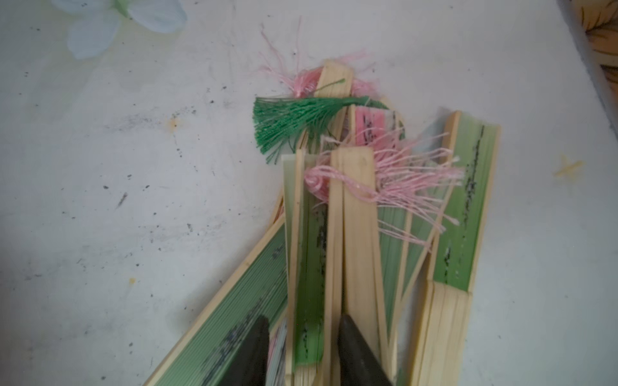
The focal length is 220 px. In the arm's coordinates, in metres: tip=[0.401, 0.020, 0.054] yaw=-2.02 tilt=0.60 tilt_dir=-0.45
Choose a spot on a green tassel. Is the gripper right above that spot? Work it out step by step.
Green tassel: pixel (282, 115)
Where the gripper would land: (305, 293)
Error right in the image ≈ -0.017 m
Error up in the image ≈ 0.113 m
Image right, in the arm's axes = (cos(yaw), sin(yaw)) = (cos(-2.02), sin(-2.02)) = (-0.434, -0.901)
Image up, in the arm's axes = (-sin(yaw), cos(yaw)) = (0.901, -0.434)
Move = error right × image right + error up × image up = -0.017 × (-0.434, -0.901) + 0.113 × (0.901, -0.434) = (0.109, -0.034) m
Goal = tip + move = (0.401, 0.020) + (0.109, -0.034) = (0.510, -0.014) m
Length of the move = √(0.109² + (-0.034)²) = 0.114 m
Lined up (within 0.02 m)? 0.114 ≥ 0.02, so no
